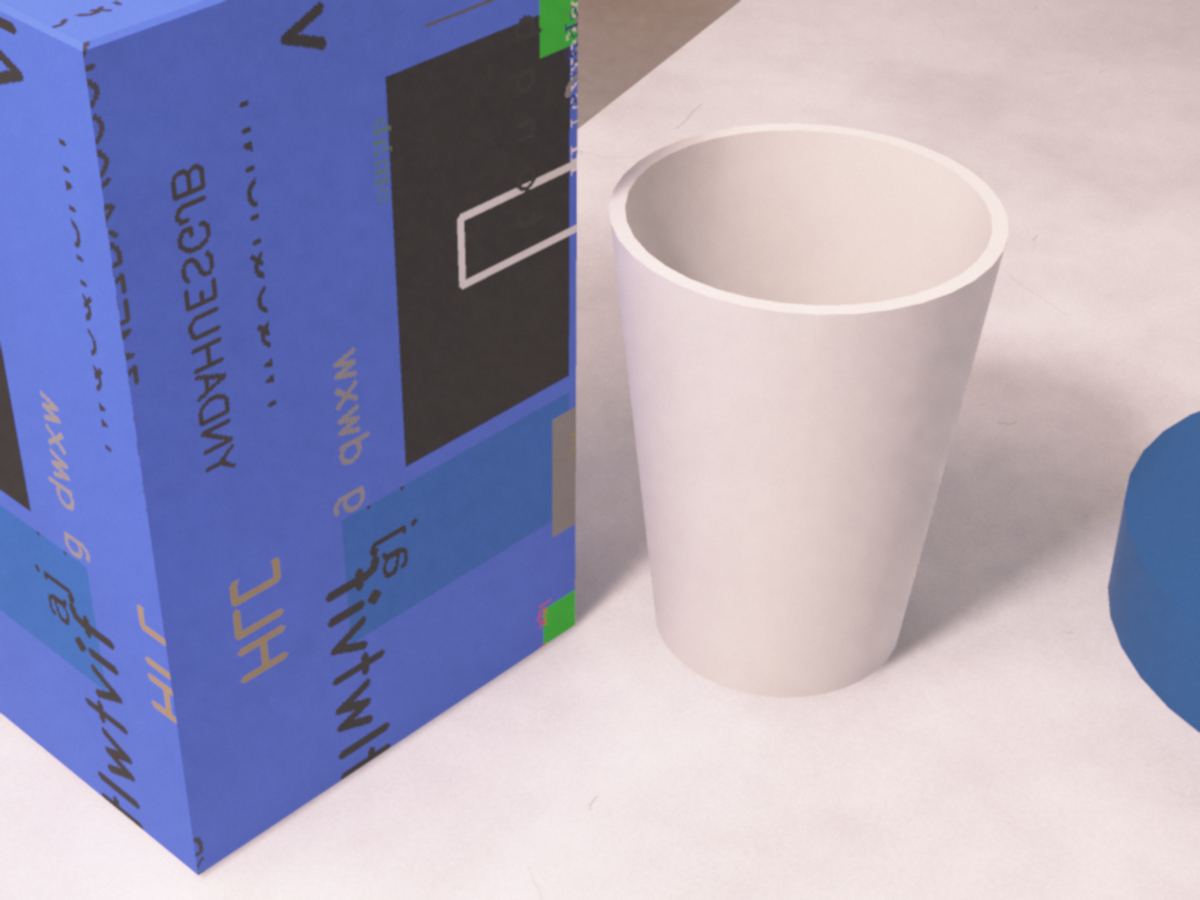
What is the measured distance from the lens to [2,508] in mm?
380

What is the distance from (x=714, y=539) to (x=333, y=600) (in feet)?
0.25

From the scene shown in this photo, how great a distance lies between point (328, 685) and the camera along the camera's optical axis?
394 millimetres

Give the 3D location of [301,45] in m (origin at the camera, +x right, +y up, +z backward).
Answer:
(-0.046, 0.062, -0.324)

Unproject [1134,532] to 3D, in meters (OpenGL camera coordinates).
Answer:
(0.112, -0.017, -0.439)

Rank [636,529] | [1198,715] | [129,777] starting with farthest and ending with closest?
[636,529] > [1198,715] > [129,777]

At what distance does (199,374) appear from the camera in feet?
1.10

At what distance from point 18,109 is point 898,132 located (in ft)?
1.25

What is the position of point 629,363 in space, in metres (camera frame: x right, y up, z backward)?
(0.006, 0.017, -0.407)

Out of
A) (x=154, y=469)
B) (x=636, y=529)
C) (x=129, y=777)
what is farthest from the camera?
(x=636, y=529)

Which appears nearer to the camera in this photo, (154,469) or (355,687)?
(154,469)

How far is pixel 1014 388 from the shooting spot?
0.53 metres

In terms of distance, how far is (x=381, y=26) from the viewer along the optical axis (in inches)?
13.19

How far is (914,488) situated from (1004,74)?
0.31m

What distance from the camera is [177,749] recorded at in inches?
14.60

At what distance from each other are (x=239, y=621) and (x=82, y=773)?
63 millimetres

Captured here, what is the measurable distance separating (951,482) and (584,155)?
189 mm

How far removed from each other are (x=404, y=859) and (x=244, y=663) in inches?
2.00

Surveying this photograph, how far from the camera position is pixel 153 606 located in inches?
13.91

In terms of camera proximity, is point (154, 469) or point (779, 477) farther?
point (779, 477)

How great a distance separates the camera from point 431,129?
353 mm

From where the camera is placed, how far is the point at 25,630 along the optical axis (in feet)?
1.30

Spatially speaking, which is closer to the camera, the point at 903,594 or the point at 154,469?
the point at 154,469
